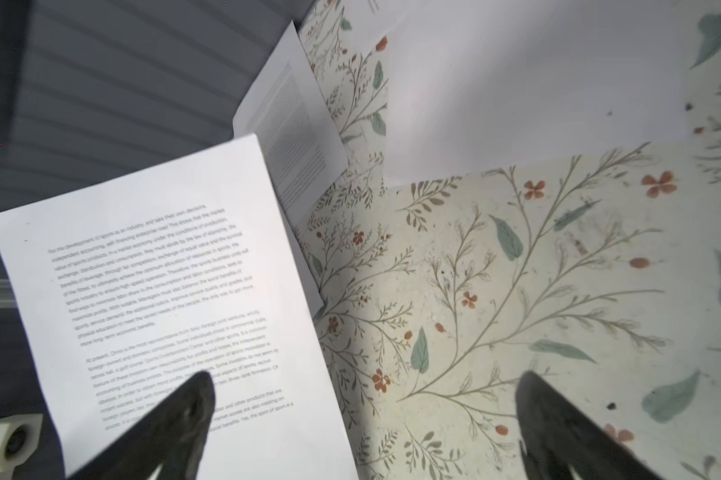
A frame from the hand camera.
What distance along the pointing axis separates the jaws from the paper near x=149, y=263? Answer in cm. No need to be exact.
12
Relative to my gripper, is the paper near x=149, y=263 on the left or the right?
left
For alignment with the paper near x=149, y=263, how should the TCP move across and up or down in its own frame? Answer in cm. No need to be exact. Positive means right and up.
(-15, -4)
